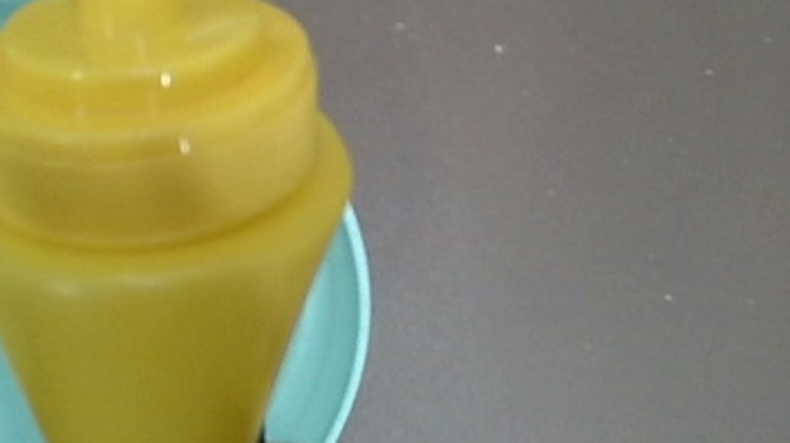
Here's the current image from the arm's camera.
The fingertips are ten centimetres off the table.
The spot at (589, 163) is zero centimetres above the table.
